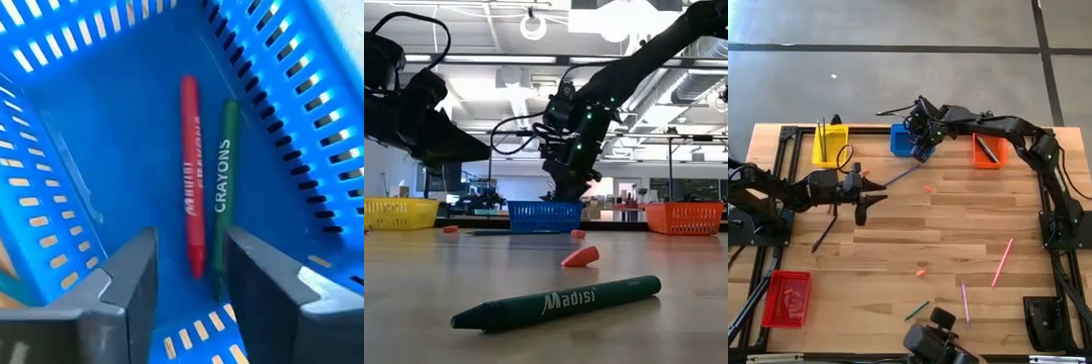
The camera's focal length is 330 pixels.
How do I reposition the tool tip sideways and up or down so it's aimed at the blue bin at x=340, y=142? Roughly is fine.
Right by 5 cm, up by 3 cm
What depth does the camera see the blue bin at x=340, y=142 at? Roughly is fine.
11 cm
